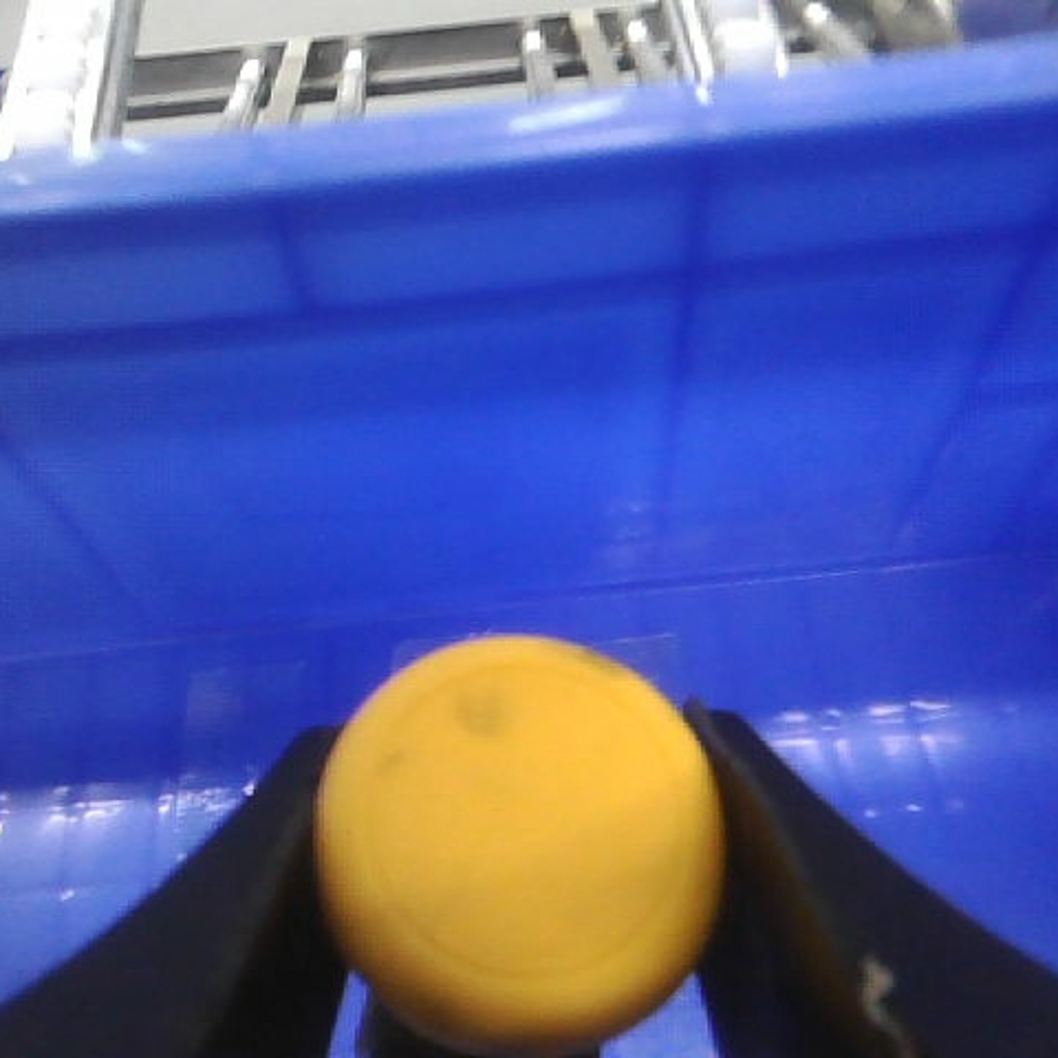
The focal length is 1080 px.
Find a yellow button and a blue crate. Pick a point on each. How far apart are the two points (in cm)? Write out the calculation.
Yellow button: at (521, 832), depth: about 9.8 cm
Blue crate: at (792, 395), depth: about 23.7 cm
Gap in the image plane: about 8.2 cm
Depth gap = 23.7 - 9.8 = 13.9 cm
Distance = sqrt(gap in the image plane^2 + depth gap^2) = sqrt(8.2^2 + 13.9^2) = 16.1 cm
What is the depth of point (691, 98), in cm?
18.2
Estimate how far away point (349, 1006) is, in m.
0.106
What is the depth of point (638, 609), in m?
0.305
